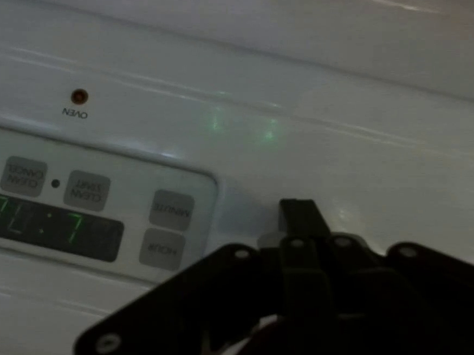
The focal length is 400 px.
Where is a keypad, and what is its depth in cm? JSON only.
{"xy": [56, 165], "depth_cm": 18.3}
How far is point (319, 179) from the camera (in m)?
0.183
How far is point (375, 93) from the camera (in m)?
0.192
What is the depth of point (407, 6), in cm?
26.5
